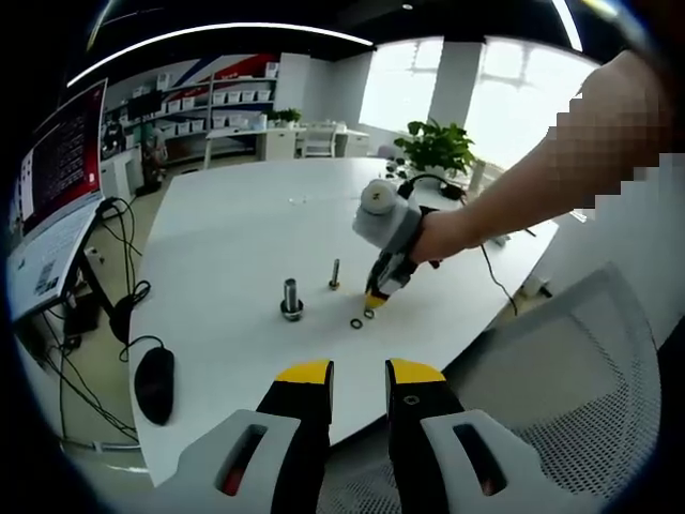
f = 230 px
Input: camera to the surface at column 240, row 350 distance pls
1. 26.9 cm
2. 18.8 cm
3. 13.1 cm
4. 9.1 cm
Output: 1
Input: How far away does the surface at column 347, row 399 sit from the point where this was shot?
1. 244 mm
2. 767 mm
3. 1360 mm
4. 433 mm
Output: 1
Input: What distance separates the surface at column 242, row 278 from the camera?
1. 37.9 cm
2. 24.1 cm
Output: 1
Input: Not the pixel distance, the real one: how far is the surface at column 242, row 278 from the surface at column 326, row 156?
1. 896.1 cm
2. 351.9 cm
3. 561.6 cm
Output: 2
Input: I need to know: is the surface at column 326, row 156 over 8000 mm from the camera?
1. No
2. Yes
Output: 1
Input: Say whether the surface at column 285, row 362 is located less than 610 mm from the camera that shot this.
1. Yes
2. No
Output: 1
